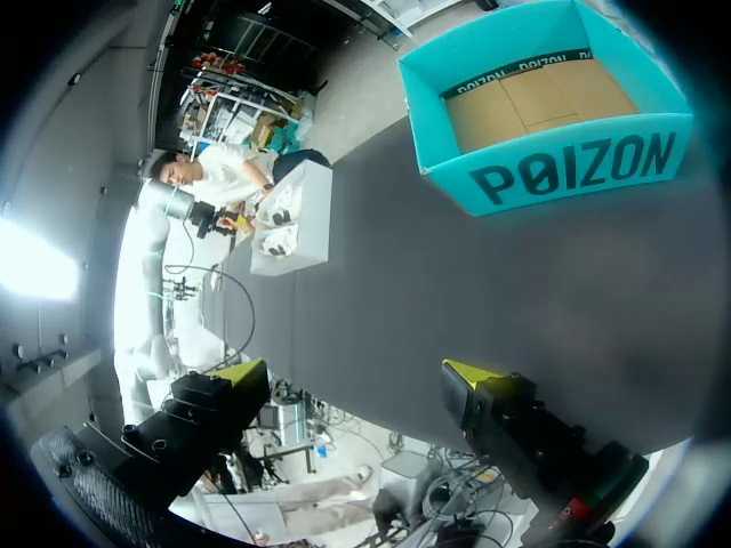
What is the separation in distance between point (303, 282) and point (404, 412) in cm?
48.3

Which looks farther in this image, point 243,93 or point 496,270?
point 243,93

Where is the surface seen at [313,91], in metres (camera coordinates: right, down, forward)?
(-0.671, -2.804, 2.835)

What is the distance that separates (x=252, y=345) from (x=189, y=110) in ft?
11.898

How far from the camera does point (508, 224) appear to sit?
30.9 cm

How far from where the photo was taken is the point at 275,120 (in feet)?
9.257

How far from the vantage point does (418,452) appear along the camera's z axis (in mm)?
1026

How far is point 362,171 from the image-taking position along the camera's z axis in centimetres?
58.2

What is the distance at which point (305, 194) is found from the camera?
60.6cm

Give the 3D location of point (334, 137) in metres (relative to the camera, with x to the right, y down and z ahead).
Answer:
(-0.251, -1.476, 2.256)

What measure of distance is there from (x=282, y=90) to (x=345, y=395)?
392.4cm

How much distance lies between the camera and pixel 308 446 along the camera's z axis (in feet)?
6.032

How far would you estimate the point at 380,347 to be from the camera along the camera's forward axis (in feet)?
1.559

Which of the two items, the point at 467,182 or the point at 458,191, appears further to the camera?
the point at 458,191

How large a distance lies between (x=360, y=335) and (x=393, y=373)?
12.0 cm

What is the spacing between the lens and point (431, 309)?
0.401 metres
